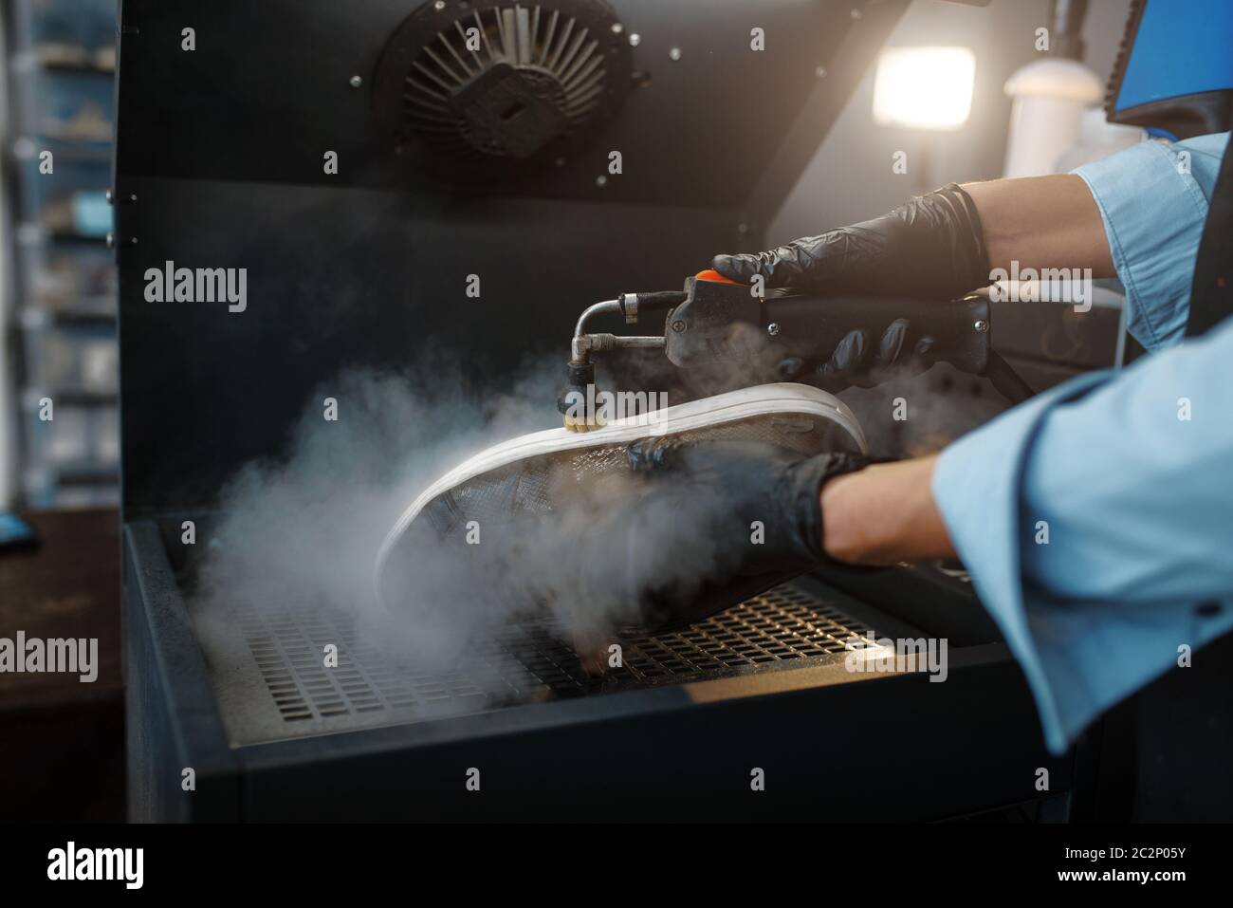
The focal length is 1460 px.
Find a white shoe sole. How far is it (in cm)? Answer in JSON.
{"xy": [642, 427], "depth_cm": 87.1}
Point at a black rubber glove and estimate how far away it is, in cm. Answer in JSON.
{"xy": [711, 526], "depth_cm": 79.5}
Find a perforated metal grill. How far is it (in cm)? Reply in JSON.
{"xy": [526, 658], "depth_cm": 98.5}
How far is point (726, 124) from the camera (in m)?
1.19
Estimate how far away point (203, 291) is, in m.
1.10
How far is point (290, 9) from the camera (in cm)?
99.3
